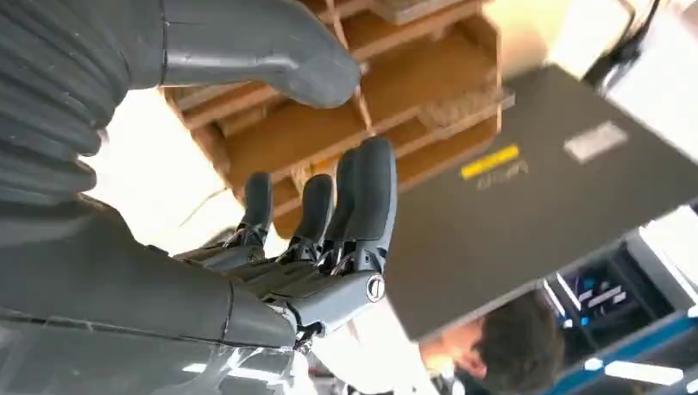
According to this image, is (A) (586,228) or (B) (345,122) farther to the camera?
(A) (586,228)

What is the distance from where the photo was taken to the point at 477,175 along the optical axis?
415 mm

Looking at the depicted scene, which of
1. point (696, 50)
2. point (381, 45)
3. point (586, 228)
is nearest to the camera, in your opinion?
point (381, 45)

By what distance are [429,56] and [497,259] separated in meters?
0.20

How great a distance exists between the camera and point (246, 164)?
25.4 centimetres

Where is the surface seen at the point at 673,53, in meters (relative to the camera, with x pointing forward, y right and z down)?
(0.512, 0.449, -0.200)

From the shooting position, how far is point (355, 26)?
0.23 m

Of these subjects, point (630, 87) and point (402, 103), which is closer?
point (402, 103)

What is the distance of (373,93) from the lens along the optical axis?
260mm

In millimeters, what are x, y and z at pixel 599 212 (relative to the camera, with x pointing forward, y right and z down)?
(363, 246, 15)

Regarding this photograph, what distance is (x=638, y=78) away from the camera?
0.57 metres

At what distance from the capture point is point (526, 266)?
34.7 centimetres

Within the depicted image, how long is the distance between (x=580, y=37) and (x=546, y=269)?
33.3cm

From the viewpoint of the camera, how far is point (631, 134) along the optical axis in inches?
15.98

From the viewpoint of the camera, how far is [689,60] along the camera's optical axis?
50.1 centimetres

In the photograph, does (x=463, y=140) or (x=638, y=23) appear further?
(x=638, y=23)

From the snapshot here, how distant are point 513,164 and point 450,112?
0.21 m

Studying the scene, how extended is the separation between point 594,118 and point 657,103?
24.7cm

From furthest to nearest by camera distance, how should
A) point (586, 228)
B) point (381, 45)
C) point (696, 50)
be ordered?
point (696, 50) → point (586, 228) → point (381, 45)

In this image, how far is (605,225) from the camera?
1.161 ft

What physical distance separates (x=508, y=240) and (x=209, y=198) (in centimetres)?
34.7

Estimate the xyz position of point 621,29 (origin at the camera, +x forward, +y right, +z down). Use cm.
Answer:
(50.8, 37.4, -23.1)

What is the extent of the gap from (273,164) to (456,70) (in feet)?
0.46
